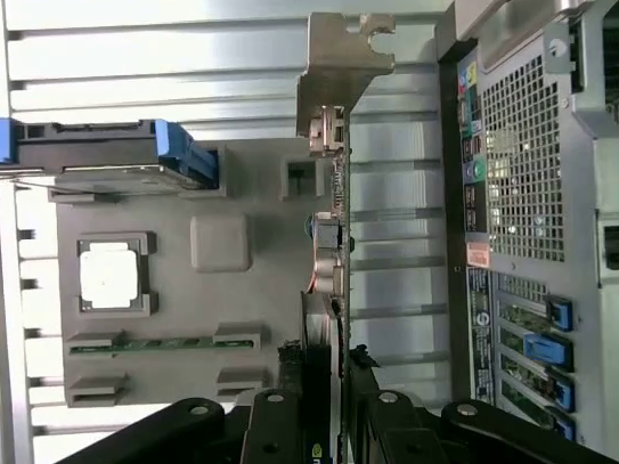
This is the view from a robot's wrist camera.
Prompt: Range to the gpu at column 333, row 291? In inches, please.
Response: 6.0

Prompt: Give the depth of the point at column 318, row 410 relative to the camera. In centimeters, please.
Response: 13.9

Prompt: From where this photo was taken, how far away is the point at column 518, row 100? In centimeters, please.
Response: 26.3

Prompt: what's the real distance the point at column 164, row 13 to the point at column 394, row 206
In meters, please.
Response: 0.244

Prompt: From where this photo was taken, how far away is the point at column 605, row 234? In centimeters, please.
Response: 20.2

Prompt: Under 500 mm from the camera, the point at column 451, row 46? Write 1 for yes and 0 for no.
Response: 1

